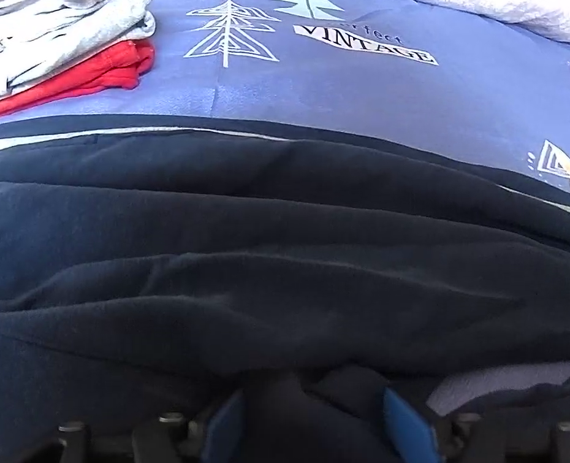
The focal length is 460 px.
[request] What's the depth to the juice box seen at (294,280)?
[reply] no juice box in view
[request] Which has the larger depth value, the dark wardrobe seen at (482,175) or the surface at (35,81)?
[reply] no dark wardrobe visible
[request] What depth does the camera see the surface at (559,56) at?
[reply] roughly 65.9 cm
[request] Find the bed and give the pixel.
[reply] (430,102)
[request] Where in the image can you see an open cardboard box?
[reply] open cardboard box not found
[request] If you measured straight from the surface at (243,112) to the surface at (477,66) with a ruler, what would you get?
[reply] roughly 34.2 cm
